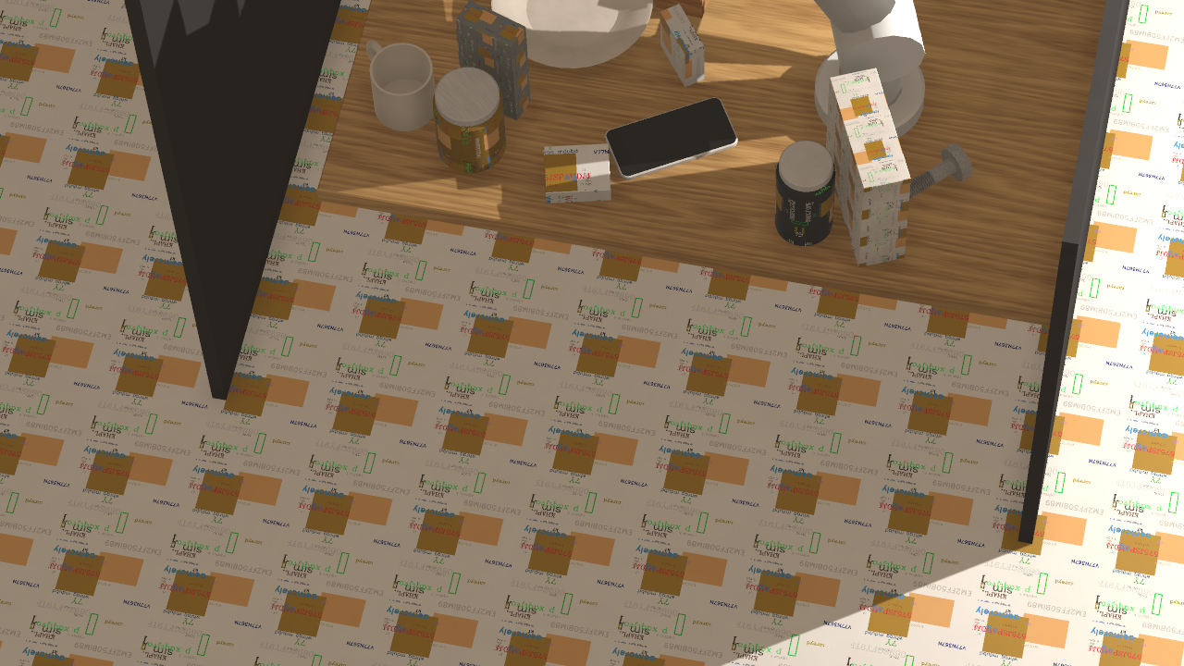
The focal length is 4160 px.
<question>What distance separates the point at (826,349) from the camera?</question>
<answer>~5.87 meters</answer>
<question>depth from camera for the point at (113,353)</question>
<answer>~5.90 meters</answer>
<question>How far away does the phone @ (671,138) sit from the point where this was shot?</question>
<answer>~5.31 meters</answer>
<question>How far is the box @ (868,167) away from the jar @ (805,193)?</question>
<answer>~0.10 meters</answer>
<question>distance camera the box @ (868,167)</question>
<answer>~5.07 meters</answer>
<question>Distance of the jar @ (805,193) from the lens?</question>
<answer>~5.13 meters</answer>
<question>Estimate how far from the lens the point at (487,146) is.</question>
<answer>~5.26 meters</answer>
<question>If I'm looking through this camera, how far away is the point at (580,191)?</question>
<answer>~5.26 meters</answer>
